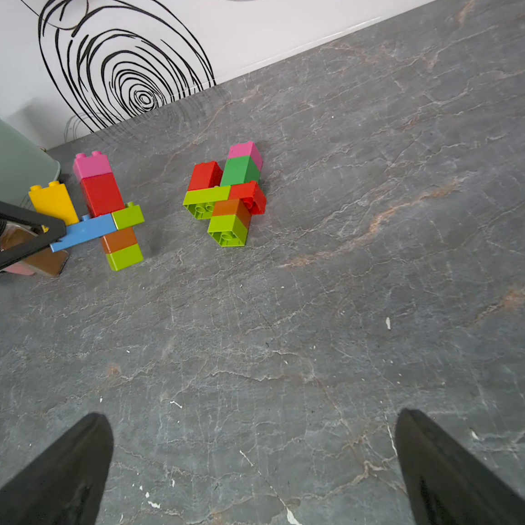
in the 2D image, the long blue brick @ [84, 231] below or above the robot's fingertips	above
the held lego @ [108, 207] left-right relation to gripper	left
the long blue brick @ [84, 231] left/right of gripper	left
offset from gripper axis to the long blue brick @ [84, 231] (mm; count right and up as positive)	-177, -35
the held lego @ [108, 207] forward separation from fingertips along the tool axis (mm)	250
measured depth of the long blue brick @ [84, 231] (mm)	316
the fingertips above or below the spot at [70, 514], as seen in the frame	above
